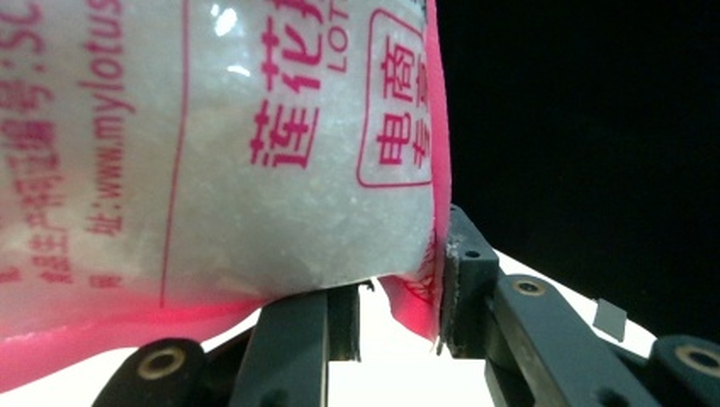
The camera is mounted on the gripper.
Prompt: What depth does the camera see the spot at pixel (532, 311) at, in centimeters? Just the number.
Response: 6

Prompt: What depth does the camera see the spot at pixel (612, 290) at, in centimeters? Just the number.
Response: 30

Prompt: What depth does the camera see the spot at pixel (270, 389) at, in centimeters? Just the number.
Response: 5

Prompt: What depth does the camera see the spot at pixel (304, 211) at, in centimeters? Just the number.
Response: 6

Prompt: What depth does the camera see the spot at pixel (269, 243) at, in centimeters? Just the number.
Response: 6

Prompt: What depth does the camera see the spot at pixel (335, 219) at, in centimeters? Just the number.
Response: 7

